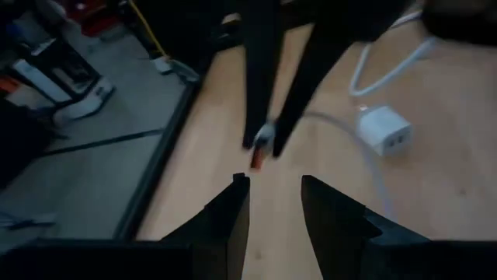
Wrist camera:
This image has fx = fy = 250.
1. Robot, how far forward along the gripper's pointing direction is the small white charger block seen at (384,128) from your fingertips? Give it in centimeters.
12.0
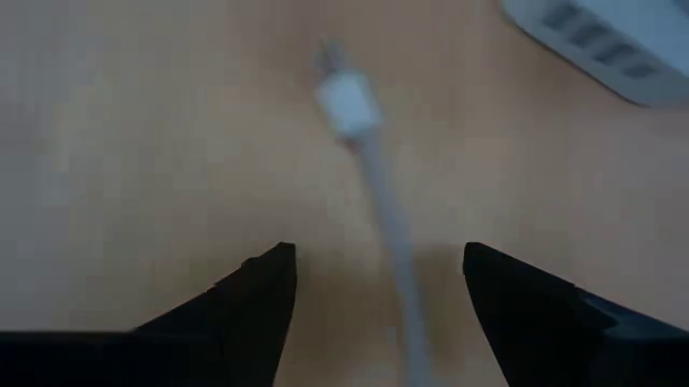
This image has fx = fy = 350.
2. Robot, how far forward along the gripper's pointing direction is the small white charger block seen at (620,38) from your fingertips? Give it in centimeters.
2.6
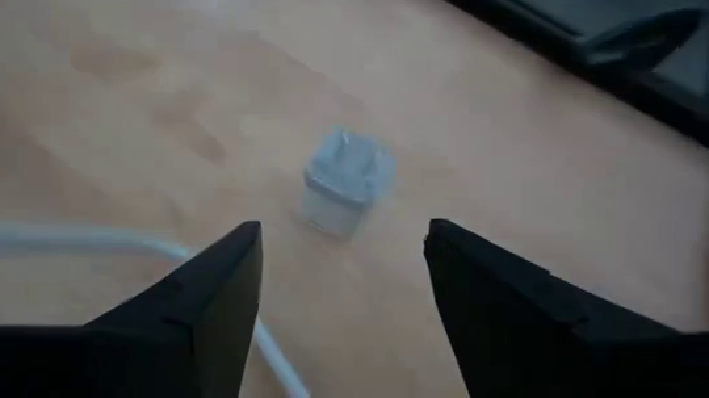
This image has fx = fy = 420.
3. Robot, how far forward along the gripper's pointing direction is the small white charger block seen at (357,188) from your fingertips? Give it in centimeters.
7.5
